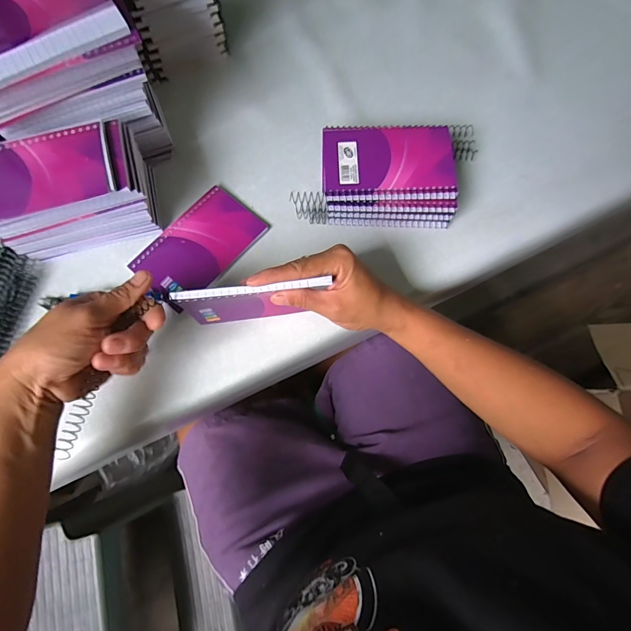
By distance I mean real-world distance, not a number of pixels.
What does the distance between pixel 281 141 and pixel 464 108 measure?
218 mm

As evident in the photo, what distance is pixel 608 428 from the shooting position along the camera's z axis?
11.42 inches

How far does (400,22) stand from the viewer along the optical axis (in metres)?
0.474

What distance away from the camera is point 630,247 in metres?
1.038

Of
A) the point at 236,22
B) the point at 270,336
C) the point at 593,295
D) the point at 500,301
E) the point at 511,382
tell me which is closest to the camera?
the point at 511,382

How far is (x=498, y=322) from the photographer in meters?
1.065

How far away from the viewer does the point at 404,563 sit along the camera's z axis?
0.786 feet

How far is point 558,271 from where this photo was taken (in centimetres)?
115.6

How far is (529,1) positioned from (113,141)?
0.534m

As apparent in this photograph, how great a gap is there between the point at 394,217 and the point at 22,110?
0.342 m

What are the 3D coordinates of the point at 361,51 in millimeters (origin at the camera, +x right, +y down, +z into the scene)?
(58, -335, 460)

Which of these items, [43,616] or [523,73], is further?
[43,616]

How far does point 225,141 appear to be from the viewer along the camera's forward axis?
0.429 metres

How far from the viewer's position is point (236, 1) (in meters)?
0.475

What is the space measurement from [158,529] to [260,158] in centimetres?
111.7

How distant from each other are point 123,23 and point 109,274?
22.1cm

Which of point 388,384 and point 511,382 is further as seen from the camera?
point 388,384

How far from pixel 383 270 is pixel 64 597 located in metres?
0.816

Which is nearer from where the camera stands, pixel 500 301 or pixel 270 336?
pixel 270 336

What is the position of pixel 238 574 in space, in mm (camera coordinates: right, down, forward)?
(-85, 287, 404)

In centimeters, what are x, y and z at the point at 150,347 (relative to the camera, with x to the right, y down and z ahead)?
(-16.3, 3.2, 36.0)

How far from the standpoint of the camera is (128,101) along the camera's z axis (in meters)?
0.341

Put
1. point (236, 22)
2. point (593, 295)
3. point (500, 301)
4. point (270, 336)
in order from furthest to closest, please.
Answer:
point (500, 301), point (593, 295), point (236, 22), point (270, 336)
